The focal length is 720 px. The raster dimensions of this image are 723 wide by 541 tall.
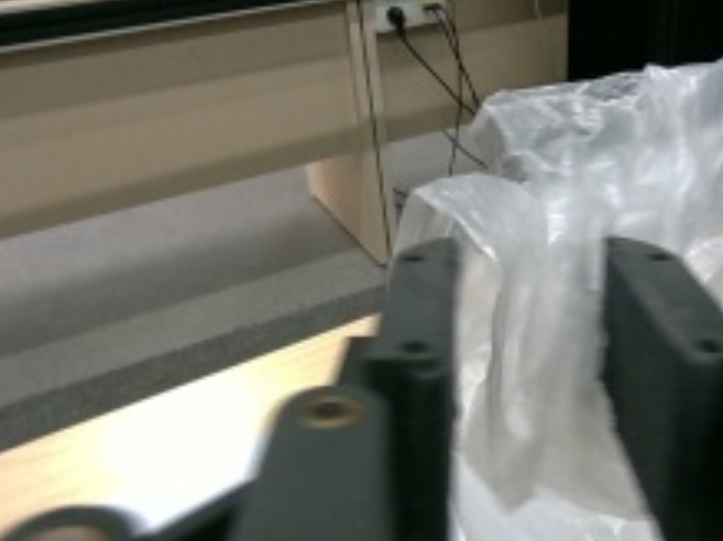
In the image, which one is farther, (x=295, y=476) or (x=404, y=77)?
(x=404, y=77)

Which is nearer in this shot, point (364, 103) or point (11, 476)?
point (11, 476)

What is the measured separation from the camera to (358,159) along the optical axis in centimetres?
176.8

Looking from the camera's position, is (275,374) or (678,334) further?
(275,374)

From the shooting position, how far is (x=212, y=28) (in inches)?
56.60

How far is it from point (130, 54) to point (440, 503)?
1.45m

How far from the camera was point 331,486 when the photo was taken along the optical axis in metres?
0.06

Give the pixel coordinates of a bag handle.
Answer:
[539, 331]

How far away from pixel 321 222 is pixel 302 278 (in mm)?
309

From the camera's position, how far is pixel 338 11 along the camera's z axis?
1518 millimetres

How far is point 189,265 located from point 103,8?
3.489 feet

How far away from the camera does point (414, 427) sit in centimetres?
7.9

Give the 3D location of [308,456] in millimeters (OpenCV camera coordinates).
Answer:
(-4, 17, 67)

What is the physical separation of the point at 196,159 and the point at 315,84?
297 mm

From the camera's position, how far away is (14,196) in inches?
56.46

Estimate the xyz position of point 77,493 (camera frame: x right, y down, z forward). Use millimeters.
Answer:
(-149, 119, 413)

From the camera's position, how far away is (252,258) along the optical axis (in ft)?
6.54

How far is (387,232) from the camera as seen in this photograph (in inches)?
71.37
